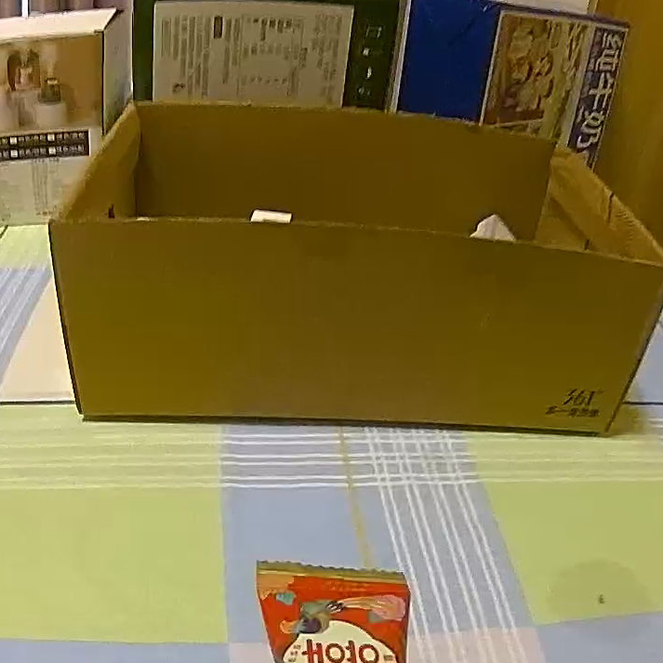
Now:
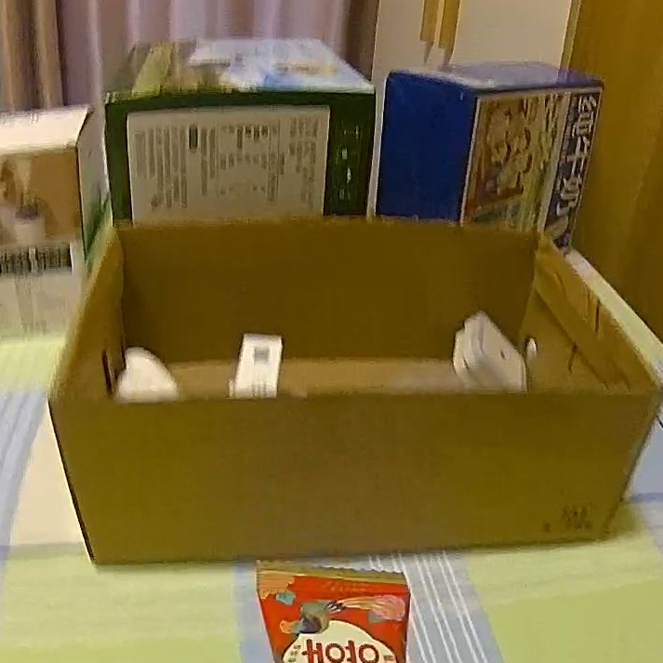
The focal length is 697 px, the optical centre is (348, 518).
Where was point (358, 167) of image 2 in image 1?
[379, 67]
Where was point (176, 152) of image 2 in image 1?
[200, 40]
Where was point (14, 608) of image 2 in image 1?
out of view
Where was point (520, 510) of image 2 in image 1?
[525, 386]
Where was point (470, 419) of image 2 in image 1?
[476, 273]
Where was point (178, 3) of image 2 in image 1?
out of view
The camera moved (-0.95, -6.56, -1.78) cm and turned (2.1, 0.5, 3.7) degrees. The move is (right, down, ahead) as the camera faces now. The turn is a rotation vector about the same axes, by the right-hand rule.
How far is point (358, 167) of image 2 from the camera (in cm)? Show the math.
Same point in image 1: (379, 67)
Lens distortion: too large to triangulate
Depth ≈ 49.9 cm
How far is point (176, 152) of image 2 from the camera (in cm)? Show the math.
Same point in image 1: (200, 40)
Lens distortion: too large to triangulate
Depth ≈ 45.9 cm
